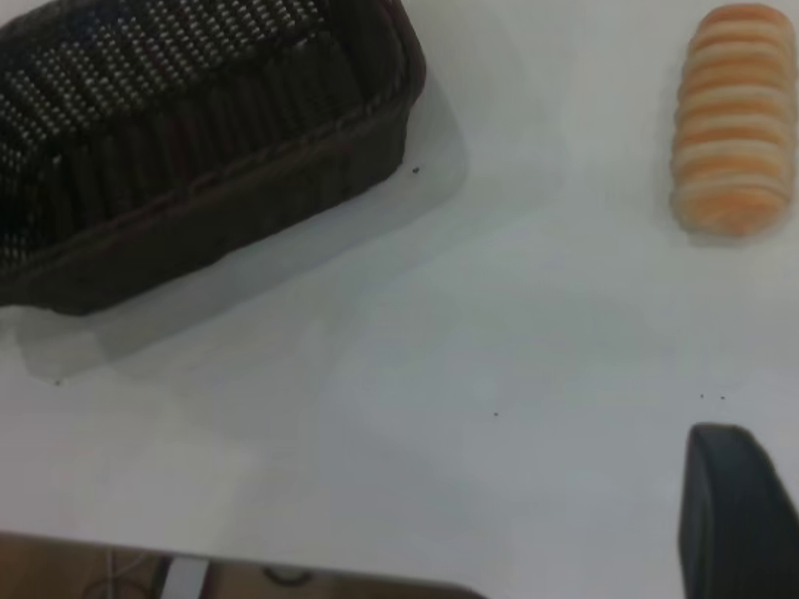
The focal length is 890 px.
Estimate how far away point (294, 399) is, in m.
0.498
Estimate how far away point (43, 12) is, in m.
0.531
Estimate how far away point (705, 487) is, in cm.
11.0
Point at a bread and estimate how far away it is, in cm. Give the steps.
Location: (736, 118)
Opposite edges: (676, 115), (796, 125)
Span in pixels = sqrt((796 - 676)^2 + (125 - 115)^2) = 120 px
Actual span: about 6.3 cm
Depth = focal length * actual span / span in pixels = 890 * 6.3 / 120 = 46.7 cm
